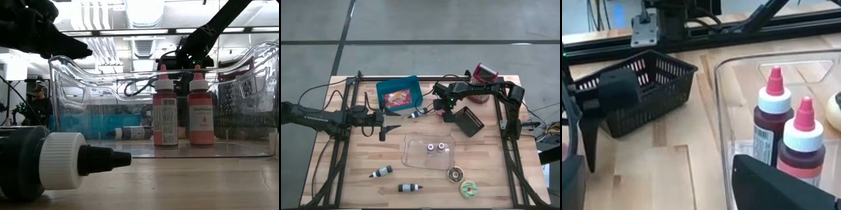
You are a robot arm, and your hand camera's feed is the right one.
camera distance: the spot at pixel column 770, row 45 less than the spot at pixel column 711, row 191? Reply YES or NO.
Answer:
NO.
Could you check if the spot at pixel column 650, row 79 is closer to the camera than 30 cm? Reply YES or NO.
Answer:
NO.
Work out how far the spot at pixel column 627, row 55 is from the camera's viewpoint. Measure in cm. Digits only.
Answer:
65.3
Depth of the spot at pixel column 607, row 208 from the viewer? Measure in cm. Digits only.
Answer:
34.4
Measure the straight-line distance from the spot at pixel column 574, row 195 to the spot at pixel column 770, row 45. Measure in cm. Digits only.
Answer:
60.3
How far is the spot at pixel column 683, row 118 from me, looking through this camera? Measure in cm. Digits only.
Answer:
47.7
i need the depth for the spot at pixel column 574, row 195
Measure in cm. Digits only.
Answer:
8.4
